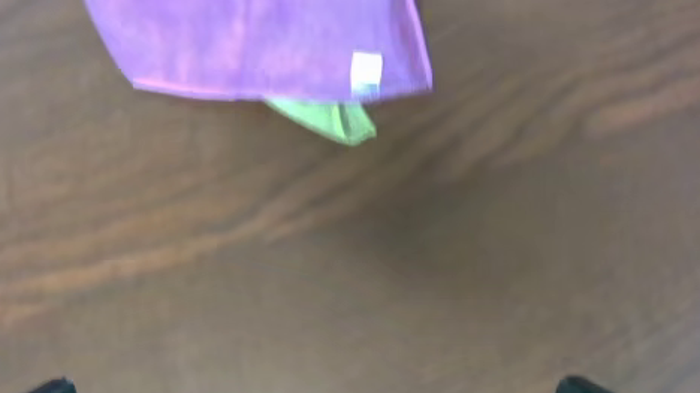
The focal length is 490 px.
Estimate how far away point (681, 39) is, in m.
0.334
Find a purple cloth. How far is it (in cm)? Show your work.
Pixel: (214, 35)
Opposite edges: (102, 37), (422, 37)
Apparent span = 422 - 102 = 320 px
Real span ≈ 24.7 cm
Distance from the camera = focal length × real span / apparent span = 490 × 24.7 / 320 = 37.8 cm
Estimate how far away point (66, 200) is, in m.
0.341
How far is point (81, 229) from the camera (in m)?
0.333
